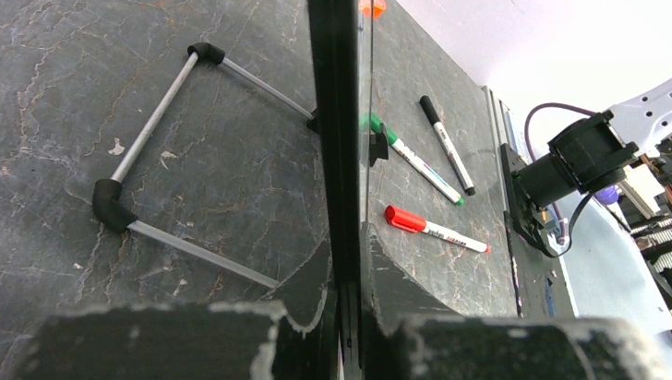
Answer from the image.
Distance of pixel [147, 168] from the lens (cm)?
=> ~20.9 centimeters
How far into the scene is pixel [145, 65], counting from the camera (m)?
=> ~0.244 meters
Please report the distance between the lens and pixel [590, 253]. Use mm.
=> ~636 millimeters
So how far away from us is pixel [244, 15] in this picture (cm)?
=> ~34.4 centimeters
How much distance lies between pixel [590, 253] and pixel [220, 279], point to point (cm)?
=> ~64.7 centimeters
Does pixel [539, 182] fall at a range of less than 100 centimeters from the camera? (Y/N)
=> Y
